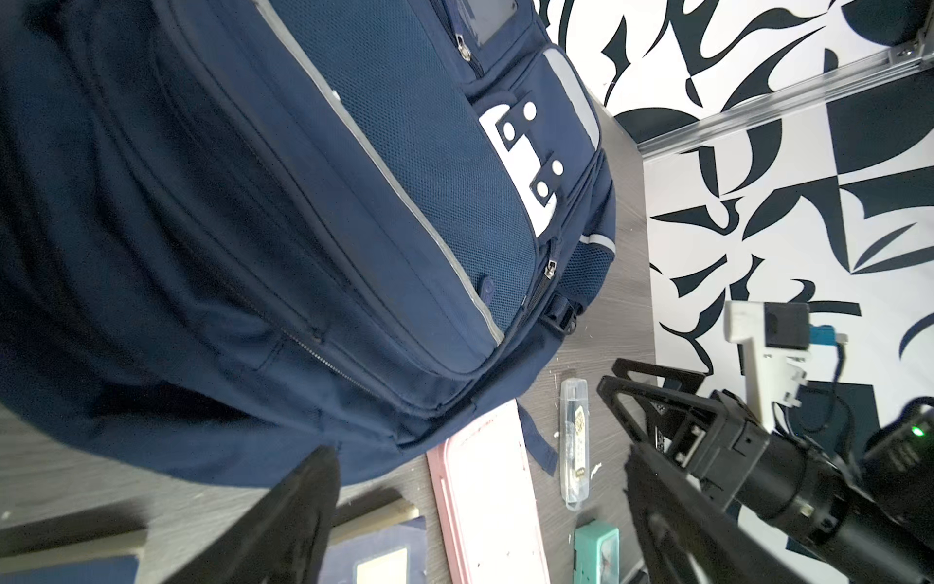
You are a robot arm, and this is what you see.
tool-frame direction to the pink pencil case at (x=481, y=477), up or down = down
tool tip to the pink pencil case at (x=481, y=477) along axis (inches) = 4.0
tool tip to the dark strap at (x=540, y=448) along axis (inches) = 7.1
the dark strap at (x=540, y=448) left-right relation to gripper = right
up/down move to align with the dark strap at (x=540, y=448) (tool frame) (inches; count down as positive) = 8.9
